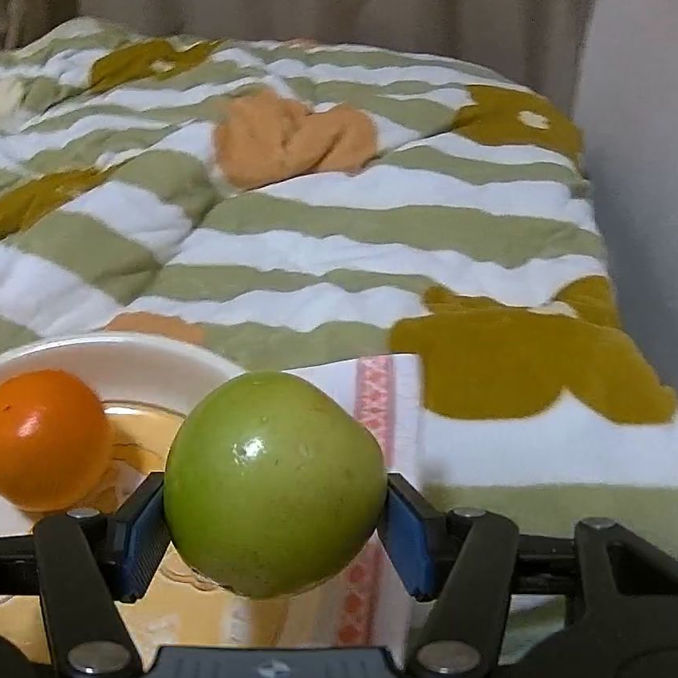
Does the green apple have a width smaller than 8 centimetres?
yes
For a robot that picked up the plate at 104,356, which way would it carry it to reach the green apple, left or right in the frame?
right
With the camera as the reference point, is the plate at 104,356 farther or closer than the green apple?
farther
